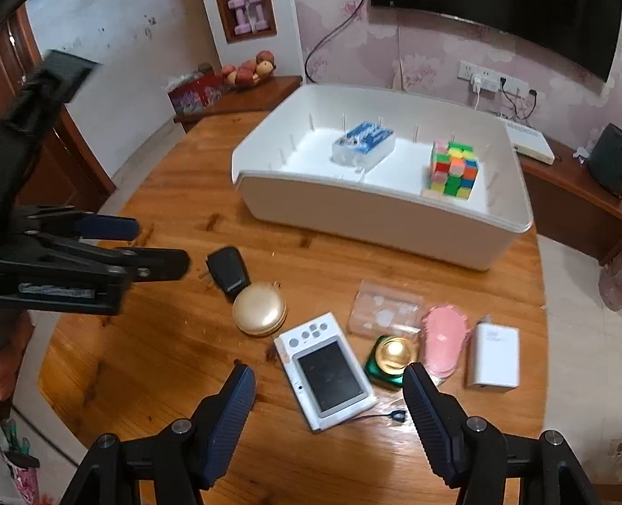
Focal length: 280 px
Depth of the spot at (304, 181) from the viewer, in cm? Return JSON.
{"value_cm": 24.9}

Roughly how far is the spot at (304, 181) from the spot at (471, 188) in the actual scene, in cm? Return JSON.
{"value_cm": 21.0}

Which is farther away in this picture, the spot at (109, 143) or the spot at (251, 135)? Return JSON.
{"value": "spot at (109, 143)"}

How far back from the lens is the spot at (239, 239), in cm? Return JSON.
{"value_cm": 32.6}

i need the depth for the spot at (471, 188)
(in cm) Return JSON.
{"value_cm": 30.4}

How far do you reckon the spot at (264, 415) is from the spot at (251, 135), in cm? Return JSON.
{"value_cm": 29.4}

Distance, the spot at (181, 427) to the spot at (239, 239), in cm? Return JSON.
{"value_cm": 27.1}

